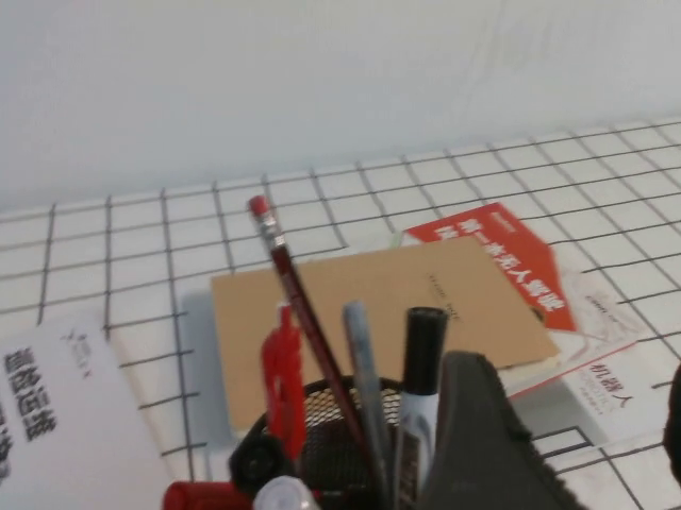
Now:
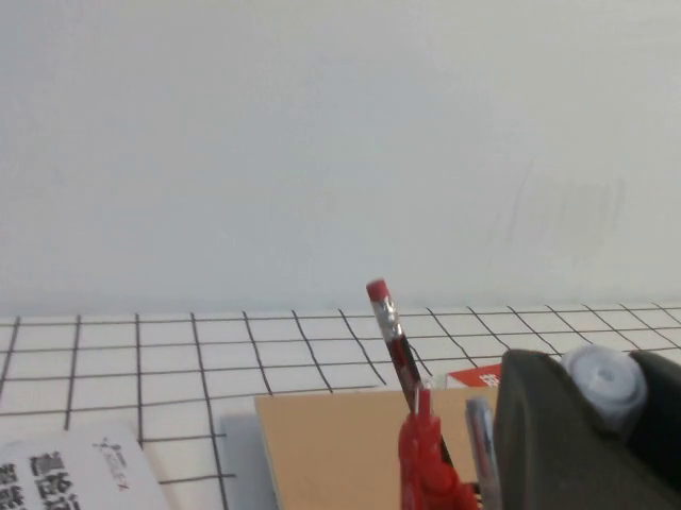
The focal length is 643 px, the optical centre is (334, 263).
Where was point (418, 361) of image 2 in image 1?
[382, 217]
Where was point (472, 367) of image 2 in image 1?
[435, 218]
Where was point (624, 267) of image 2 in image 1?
[613, 86]
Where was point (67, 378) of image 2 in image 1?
[41, 272]
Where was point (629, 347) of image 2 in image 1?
[605, 176]
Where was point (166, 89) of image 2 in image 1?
out of view
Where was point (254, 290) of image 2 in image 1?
[216, 162]
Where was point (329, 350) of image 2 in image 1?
[295, 215]
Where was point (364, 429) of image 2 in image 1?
[311, 300]
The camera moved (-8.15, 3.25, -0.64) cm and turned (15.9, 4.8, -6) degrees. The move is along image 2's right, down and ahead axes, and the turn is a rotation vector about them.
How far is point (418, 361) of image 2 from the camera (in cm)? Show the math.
Match in image 1: (382, 217)
Lens distortion: small
Without the rotation = (382, 217) rotated by (-15.9, -4.8, 6) degrees = (323, 400)
Parallax in x = 323 − 418 = -95 px
Pixels from centre = 323 − 334 = -11 px
Depth = (focal length × move right − pixels from centre × move ahead) / parallax = (643 × (-8.15) − (-11) × (-0.64)) / (-95) = (-5240.45 − 7.04) / (-95) = -5247.49 / (-95) = 55.2 cm
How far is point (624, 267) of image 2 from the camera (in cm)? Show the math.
Match in image 1: (613, 86)
Lens distortion: small
Without the rotation = (613, 86) rotated by (-15.9, -4.8, 6) degrees = (551, 296)
Parallax in x = 551 − 624 = -73 px
Pixels from centre = 551 − 334 = 217 px
Depth = (focal length × move right − pixels from centre × move ahead) / parallax = (643 × (-8.15) − 217 × (-0.64)) / (-73) = (-5240.45 − (-138.88)) / (-73) = -5101.57 / (-73) = 69.9 cm
